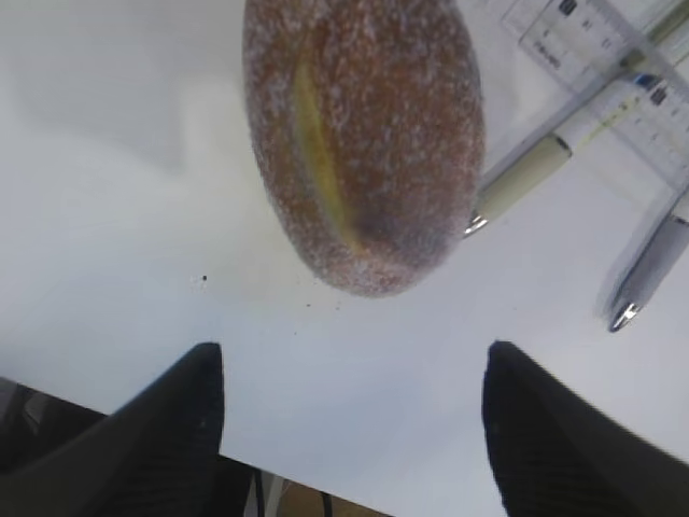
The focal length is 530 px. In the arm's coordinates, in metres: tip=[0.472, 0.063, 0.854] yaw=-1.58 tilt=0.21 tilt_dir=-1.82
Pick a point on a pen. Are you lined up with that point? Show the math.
Pen: pixel (669, 241)
Spot straight below the gripper: (326, 292)
Gap right in the picture ≈ 0.149 m
Gap up in the picture ≈ -0.011 m, after correcting for the viewing angle (in raw pixels, the point is above the landing spot)
Picture right, in the arm's axes = (cos(yaw), sin(yaw)) = (cos(-1.58), sin(-1.58)) = (-0.009, -1.000)
Picture up, in the arm's axes = (-sin(yaw), cos(yaw)) = (1.000, -0.009)
Move = gap right · picture right + gap up · picture up = 0.149 · (-0.009, -1.000) + (-0.011) · (1.000, -0.009) = (-0.012, -0.149) m
New position = tip + move = (0.472, 0.063) + (-0.012, -0.149) = (0.460, -0.086) m
Length of the move = √((-0.012)² + (-0.149)²) = 0.149 m
Lined up (within 0.02 m)? 0.149 ≥ 0.02, so no
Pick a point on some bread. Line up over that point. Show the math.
Bread: pixel (362, 88)
Spot straight below the gripper: (326, 292)
Gap right in the picture ≈ 0.005 m
Gap up in the picture ≈ 0.061 m
Picture right, in the arm's axes = (cos(yaw), sin(yaw)) = (cos(-1.58), sin(-1.58)) = (-0.009, -1.000)
Picture up, in the arm's axes = (-sin(yaw), cos(yaw)) = (1.000, -0.009)
Move = gap right · picture right + gap up · picture up = 0.005 · (-0.009, -1.000) + 0.061 · (1.000, -0.009) = (0.061, -0.006) m
New position = tip + move = (0.472, 0.063) + (0.061, -0.006) = (0.533, 0.057) m
Length of the move = √(0.061² + (-0.006)²) = 0.061 m
Lined up already (within 0.02 m)? 0.061 ≥ 0.02, so no
